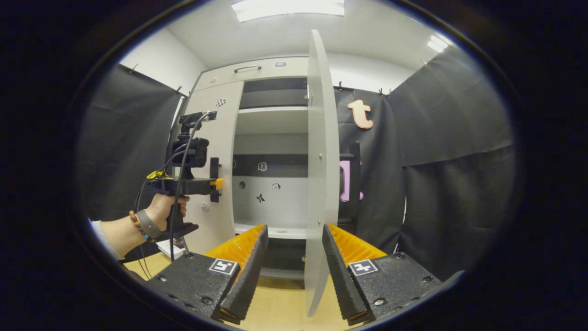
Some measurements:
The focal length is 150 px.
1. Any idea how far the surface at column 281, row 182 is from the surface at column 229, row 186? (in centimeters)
35
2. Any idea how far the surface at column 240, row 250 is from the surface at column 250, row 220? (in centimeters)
72
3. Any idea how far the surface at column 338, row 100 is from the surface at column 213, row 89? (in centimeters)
95
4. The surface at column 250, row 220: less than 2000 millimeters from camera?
yes
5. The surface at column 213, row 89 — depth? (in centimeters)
45
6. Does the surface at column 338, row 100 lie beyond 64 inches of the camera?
no
